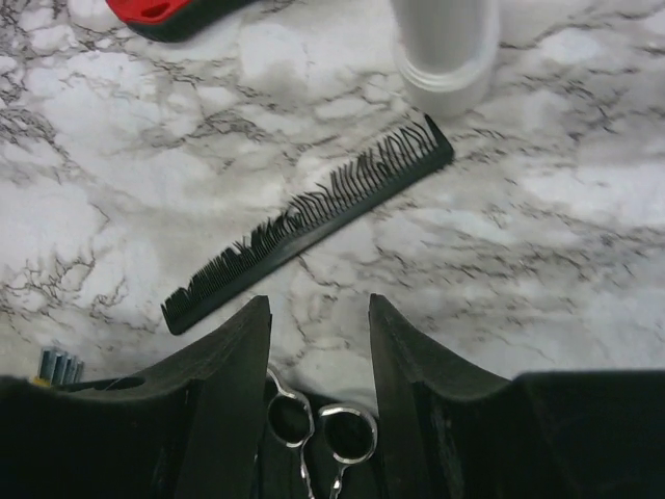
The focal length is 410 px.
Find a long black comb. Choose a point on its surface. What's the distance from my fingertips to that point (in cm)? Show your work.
Where the fingertips would meet: at (318, 305), depth ~ 14.9 cm
Long black comb: at (411, 153), depth ~ 18.0 cm
Forward = object depth - fingertip depth = 18.0 - 14.9 = 3.1 cm
Right of the fingertips ~ 4.0 cm
Down from the fingertips ~ -6.3 cm
Total distance = sqrt(forward**2 + right**2 + down**2) = sqrt(3.1**2 + 4.0**2 + (-6.3)**2) = 8.1 cm
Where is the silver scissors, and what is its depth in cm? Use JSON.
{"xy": [287, 399], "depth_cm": 19.7}
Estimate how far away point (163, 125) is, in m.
0.22
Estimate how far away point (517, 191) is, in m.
0.17
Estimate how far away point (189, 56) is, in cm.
21.0
